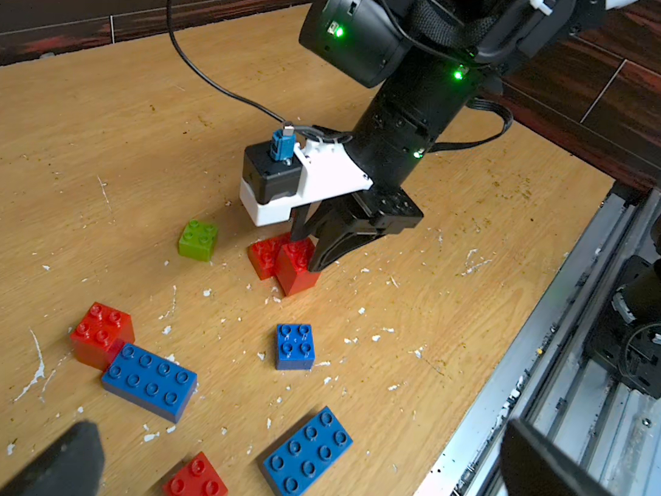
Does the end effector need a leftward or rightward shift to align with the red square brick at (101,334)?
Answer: The answer is left.
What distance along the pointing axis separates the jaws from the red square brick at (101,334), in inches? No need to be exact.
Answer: Approx. 7 inches.
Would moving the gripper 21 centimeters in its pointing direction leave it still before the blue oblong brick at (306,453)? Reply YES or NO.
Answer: NO.
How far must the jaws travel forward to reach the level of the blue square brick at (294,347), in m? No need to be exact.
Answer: About 0.20 meters along the axis.
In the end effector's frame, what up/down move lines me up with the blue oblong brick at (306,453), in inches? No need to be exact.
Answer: Move the gripper 8 inches down.
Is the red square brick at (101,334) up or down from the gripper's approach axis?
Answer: The gripper should go down.
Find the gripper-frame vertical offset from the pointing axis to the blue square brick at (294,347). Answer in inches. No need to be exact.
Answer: The gripper should go 7 inches down.
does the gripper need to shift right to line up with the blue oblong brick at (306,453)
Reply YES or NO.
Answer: YES.
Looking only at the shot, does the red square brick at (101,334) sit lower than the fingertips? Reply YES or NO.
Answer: NO.
